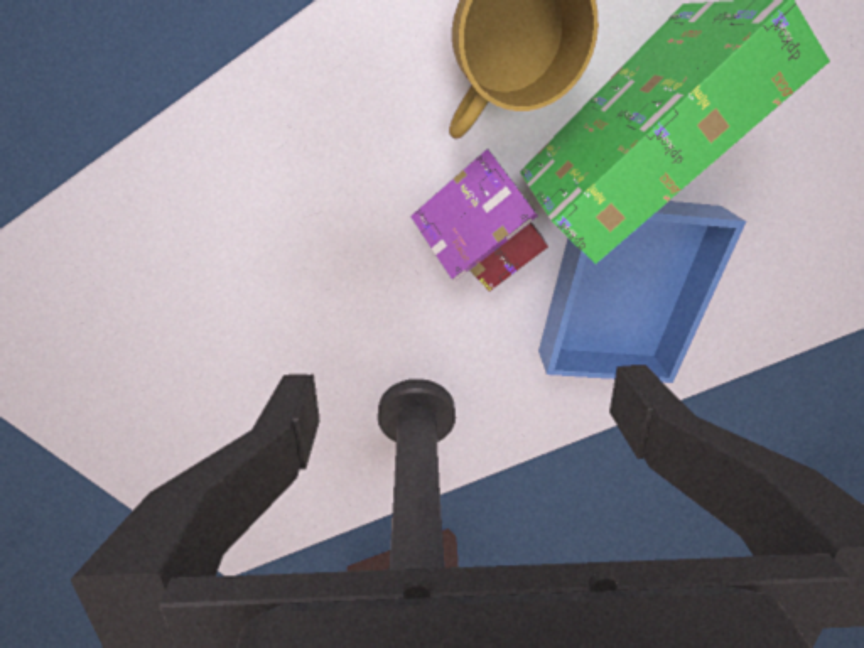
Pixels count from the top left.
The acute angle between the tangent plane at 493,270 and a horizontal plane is 0 deg.
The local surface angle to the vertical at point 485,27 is 90 deg.
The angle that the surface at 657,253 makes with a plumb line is 90 deg.
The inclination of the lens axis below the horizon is 58 deg.
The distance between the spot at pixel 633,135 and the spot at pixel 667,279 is 9 in.
